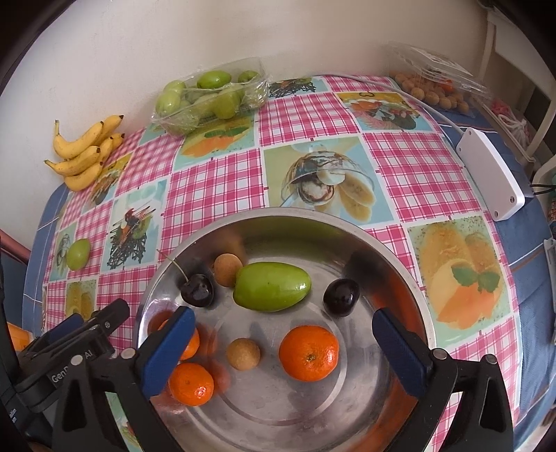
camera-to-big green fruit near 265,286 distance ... 143 mm
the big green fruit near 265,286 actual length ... 51 mm
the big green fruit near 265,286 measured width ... 35 mm
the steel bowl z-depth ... 135 mm
